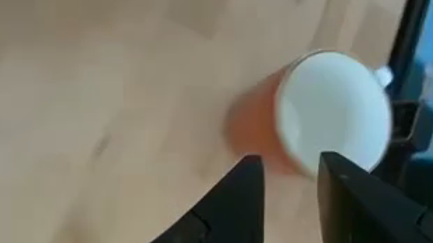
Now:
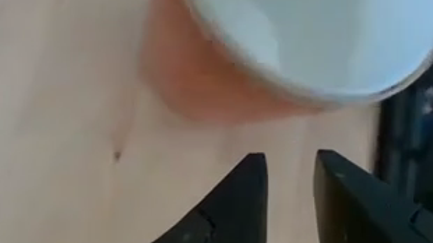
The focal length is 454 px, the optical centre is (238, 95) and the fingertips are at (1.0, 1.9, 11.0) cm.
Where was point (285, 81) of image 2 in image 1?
[303, 163]
